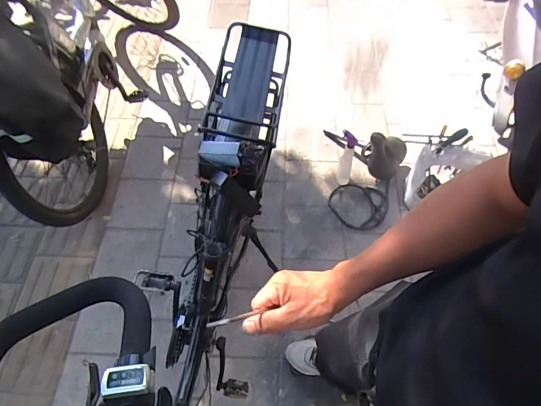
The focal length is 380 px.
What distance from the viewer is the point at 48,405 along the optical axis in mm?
1202

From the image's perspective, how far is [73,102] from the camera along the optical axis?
4.054ft

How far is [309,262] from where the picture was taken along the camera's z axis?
4.420 ft

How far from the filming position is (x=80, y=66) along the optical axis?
1768 mm

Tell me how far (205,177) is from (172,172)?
882mm

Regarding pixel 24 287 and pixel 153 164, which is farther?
pixel 153 164

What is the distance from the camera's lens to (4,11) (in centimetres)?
131.4

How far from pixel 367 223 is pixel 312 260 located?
30.1cm

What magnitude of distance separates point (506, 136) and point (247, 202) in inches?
66.85

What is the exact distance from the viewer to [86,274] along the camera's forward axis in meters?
1.331

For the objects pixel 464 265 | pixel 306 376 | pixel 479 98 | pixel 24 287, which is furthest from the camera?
pixel 479 98

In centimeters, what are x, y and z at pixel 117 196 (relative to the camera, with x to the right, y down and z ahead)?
(-64.7, -2.9, 161.9)

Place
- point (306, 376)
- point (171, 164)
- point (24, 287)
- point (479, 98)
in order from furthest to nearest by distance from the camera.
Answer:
point (479, 98), point (171, 164), point (24, 287), point (306, 376)

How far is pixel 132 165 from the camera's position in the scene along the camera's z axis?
1718 millimetres

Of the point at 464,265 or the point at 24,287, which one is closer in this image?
the point at 464,265

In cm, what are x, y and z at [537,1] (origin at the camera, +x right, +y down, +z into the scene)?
(96.3, -72.8, 138.3)

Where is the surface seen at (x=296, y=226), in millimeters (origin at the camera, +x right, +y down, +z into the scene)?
(100, 91, 1462)

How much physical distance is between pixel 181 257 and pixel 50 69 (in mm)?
778

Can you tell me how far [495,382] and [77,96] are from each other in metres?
1.383

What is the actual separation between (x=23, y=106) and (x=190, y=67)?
47.23 inches

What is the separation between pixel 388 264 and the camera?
0.447m

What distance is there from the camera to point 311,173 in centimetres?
163.9

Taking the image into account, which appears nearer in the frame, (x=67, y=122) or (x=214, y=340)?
(x=214, y=340)
